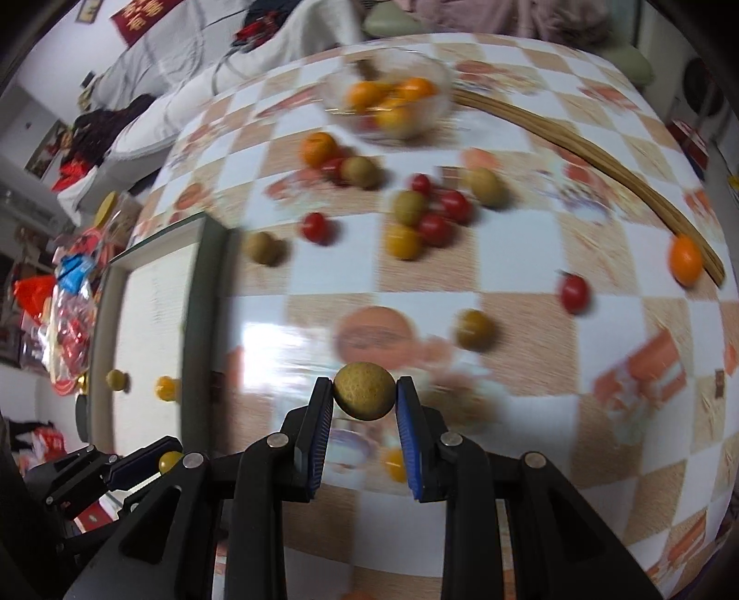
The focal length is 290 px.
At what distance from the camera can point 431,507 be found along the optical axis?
5.40 inches

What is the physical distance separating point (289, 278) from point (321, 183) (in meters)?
0.091

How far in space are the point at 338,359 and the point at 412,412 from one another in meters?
0.091

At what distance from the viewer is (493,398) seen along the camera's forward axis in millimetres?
147

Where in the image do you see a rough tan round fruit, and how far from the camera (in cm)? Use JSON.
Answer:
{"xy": [365, 391], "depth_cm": 11.3}

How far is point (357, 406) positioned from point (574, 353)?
0.443 ft

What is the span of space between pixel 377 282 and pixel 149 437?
263mm

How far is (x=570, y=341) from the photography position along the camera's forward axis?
14.0 cm

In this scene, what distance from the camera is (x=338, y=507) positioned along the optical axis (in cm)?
15.1

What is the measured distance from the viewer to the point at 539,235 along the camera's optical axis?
162 mm

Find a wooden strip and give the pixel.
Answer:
(601, 162)

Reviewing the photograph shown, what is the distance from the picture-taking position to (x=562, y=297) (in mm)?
137

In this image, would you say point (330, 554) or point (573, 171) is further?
point (573, 171)

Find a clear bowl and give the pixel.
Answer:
[393,99]

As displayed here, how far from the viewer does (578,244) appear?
0.500ft

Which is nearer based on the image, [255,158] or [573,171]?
[573,171]

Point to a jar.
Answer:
(122, 221)

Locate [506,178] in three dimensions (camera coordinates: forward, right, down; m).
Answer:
(0.180, 0.111, -0.105)

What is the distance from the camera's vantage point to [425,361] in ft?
0.536

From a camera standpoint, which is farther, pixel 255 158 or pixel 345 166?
pixel 255 158

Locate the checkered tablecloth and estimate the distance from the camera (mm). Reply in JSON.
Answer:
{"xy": [531, 259], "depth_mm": 160}

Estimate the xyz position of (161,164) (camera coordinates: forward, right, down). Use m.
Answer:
(1.178, -1.179, -0.887)
